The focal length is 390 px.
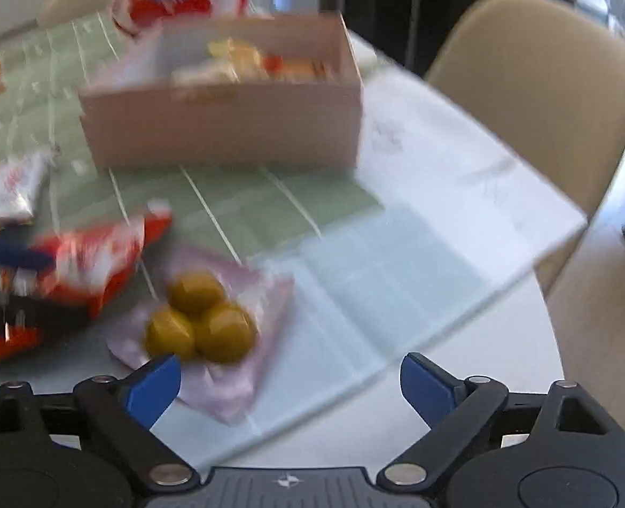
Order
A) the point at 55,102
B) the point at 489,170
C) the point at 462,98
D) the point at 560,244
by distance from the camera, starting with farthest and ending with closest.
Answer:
the point at 462,98 → the point at 55,102 → the point at 489,170 → the point at 560,244

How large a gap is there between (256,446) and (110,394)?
0.086 meters

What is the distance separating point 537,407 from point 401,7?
2.545 m

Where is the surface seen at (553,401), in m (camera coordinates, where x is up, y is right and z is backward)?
(-0.033, 0.055, -0.074)

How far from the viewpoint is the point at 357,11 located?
211.5 cm

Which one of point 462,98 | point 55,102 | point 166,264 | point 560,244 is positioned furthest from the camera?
point 462,98

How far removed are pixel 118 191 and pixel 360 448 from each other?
228mm

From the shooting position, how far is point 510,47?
56.2 centimetres

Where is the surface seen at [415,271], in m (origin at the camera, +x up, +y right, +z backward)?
(-0.010, 0.058, -0.219)

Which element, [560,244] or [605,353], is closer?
[560,244]

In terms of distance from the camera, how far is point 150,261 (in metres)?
0.216

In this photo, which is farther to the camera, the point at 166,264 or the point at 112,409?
the point at 166,264

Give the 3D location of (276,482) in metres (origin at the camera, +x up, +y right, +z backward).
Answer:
(-0.034, -0.005, -0.052)

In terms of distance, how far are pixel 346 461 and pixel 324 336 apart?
62 millimetres

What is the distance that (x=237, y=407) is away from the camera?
163mm

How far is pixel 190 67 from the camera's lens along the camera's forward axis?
0.398 meters

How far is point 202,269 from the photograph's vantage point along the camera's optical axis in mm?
214

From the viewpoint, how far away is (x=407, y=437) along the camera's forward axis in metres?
0.157

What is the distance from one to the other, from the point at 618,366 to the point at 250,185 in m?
1.380

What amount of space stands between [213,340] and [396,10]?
2473 mm

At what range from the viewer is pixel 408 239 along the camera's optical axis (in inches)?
9.29

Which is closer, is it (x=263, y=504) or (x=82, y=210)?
(x=263, y=504)

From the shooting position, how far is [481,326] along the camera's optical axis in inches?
7.72
